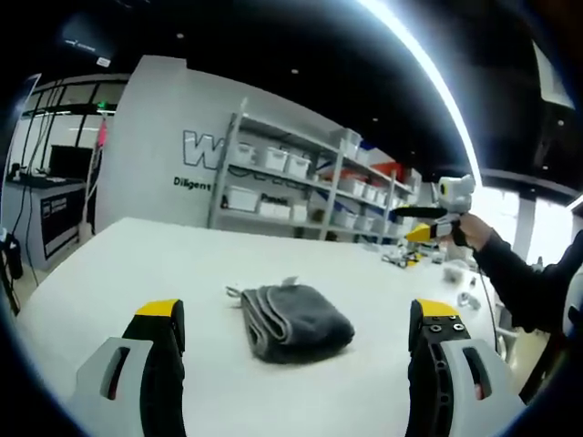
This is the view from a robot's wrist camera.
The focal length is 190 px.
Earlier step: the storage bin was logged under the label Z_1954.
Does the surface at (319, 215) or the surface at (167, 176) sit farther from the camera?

the surface at (319, 215)

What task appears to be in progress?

The task appears to involve handling or folding a towel on a table.

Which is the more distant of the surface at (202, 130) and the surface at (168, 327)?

the surface at (202, 130)

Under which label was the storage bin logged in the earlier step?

Label Z_1954

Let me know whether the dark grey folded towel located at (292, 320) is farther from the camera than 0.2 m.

yes

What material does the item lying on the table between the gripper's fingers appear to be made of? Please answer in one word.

Fabric

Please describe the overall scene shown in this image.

A folded dark grey cloth rests on a white table, with the two yellow-tipped fingers of a gripper visible in the foreground. Behind the table are grey shelves holding white bins and a white wall with lettering on it. On the right, a person's dark-sleeved arm holds a device with a yellow tip.

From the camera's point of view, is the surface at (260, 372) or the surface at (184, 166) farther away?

the surface at (184, 166)

